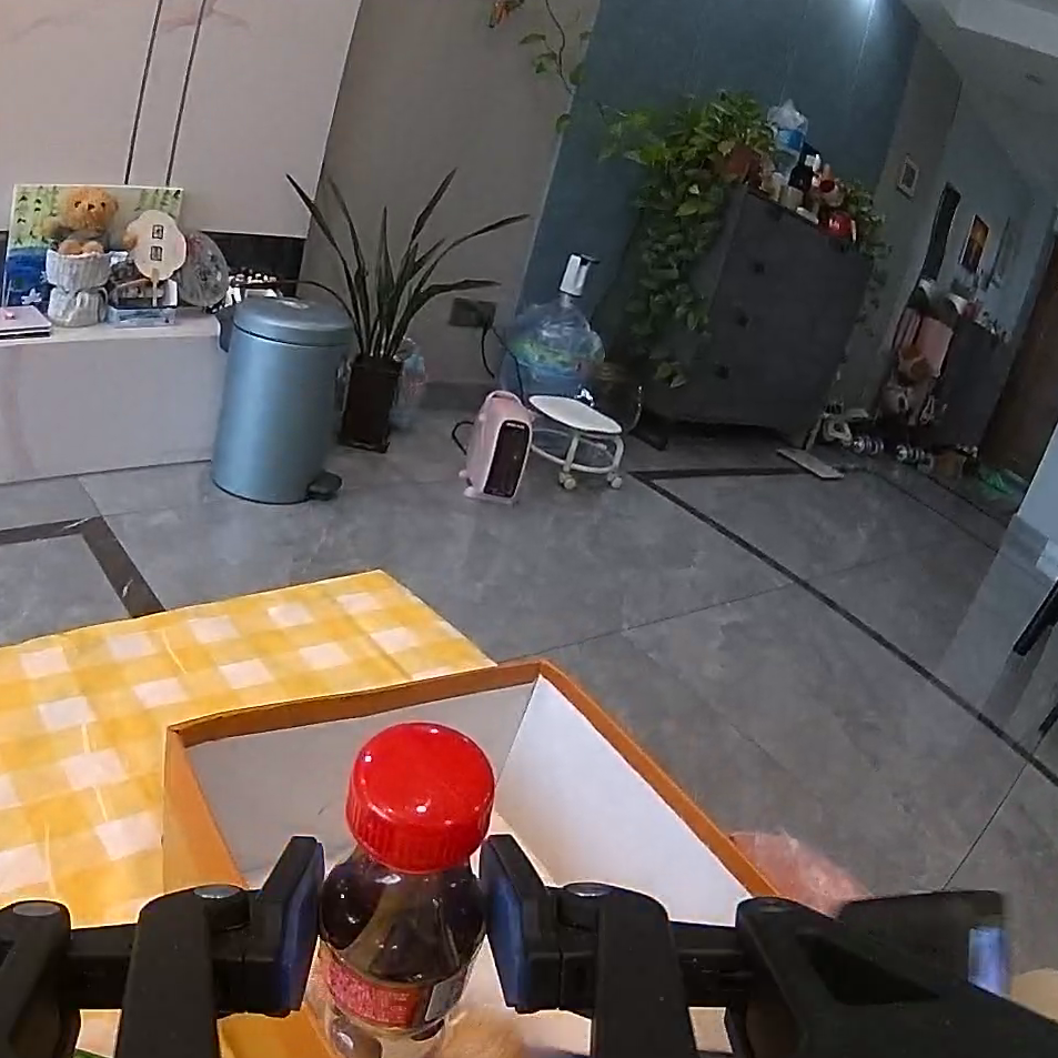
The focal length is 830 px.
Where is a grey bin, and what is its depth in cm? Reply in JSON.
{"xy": [285, 345], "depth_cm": 155.1}
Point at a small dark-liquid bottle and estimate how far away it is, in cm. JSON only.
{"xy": [403, 913], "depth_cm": 12.2}
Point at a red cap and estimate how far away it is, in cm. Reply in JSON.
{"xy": [421, 782], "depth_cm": 12.0}
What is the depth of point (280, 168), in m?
1.757
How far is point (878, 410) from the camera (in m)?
4.173
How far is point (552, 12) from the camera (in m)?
1.849
